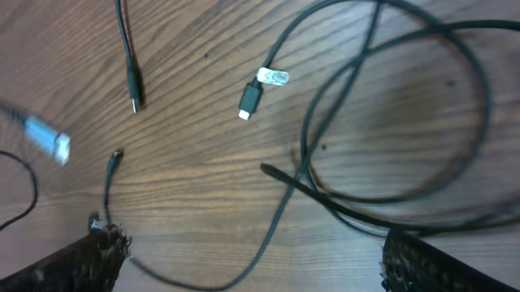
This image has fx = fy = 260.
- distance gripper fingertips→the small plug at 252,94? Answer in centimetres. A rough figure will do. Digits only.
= 12
